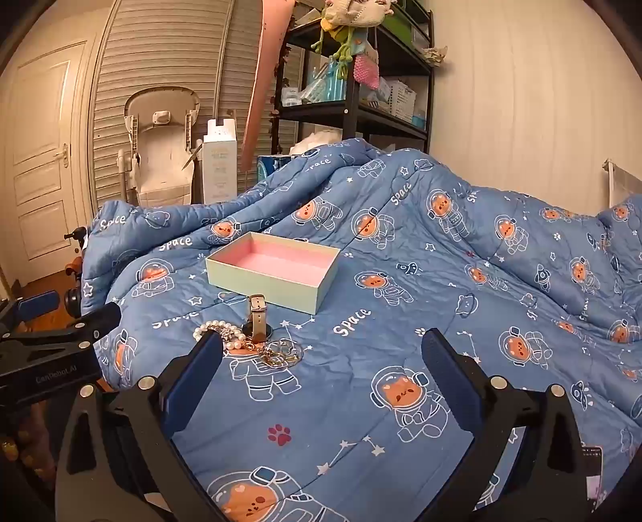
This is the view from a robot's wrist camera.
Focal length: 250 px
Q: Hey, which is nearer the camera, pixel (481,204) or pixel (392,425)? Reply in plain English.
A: Looks like pixel (392,425).
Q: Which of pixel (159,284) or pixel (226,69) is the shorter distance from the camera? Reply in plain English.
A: Should be pixel (159,284).
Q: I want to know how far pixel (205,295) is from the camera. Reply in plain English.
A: Pixel (205,295) sits about 365 mm away.
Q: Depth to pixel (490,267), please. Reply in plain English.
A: About 502 mm from the camera.
